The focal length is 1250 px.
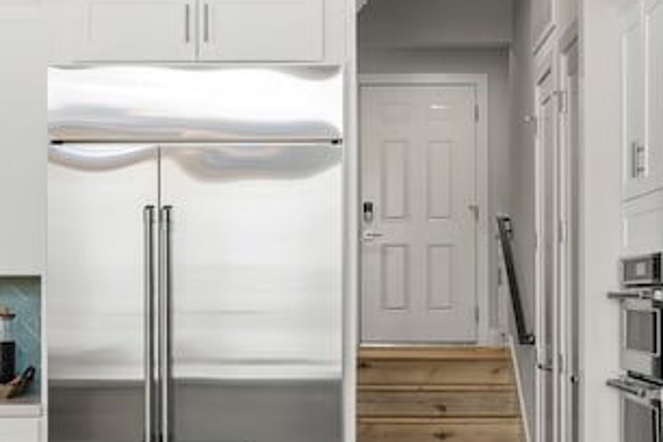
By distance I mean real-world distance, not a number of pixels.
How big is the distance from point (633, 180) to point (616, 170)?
0.80 ft

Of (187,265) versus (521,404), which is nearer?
(187,265)

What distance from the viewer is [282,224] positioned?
14.4 feet

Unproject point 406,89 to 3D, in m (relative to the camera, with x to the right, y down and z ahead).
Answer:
(0.57, -0.99, 9.50)

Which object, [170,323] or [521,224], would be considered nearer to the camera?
[170,323]

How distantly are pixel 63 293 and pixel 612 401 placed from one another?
7.08 ft

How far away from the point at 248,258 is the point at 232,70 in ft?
2.18

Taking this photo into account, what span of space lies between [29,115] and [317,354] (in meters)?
1.58

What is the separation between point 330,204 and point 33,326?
1630 millimetres

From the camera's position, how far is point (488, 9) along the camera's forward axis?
9.01 m

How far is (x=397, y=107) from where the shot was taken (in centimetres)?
952

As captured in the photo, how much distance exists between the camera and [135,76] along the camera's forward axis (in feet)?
14.5

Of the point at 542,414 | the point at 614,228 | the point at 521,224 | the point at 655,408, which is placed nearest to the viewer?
the point at 655,408

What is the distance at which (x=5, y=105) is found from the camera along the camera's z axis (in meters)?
4.98

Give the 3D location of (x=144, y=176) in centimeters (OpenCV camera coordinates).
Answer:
(-65, -15, 440)

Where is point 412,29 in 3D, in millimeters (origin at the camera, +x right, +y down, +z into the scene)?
(586, -1377, 9051)

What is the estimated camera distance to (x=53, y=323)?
4.39 m

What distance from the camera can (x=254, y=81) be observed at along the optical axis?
4.41 meters

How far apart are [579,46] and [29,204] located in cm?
234

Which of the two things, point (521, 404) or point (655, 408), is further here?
point (521, 404)

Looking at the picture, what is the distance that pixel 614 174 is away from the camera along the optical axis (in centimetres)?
500

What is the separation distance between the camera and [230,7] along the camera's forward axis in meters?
4.58

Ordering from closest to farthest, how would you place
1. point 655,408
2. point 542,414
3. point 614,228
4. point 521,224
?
point 655,408 → point 614,228 → point 542,414 → point 521,224
